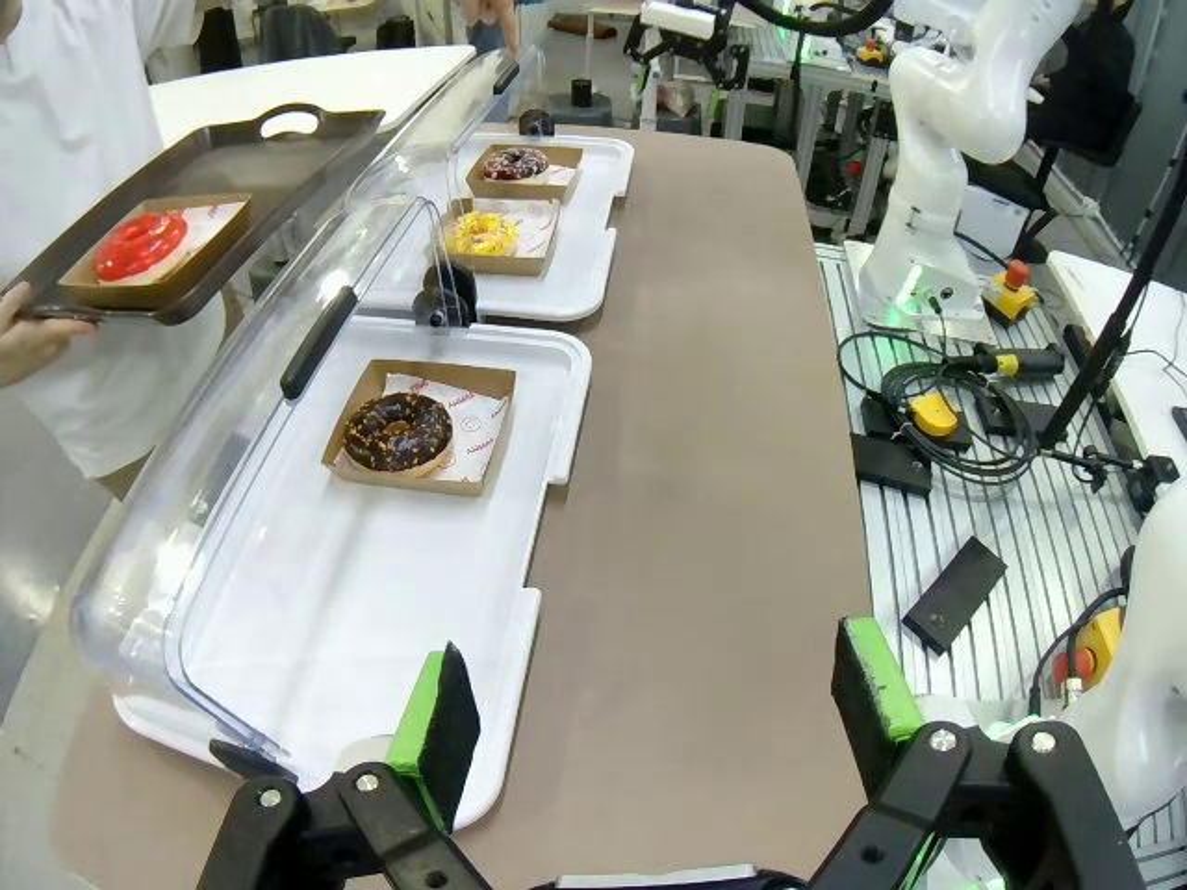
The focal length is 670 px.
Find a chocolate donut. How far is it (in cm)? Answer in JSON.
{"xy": [401, 434], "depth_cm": 54.9}
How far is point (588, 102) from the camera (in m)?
2.260
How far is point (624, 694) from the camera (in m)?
0.441
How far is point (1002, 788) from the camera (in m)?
0.079
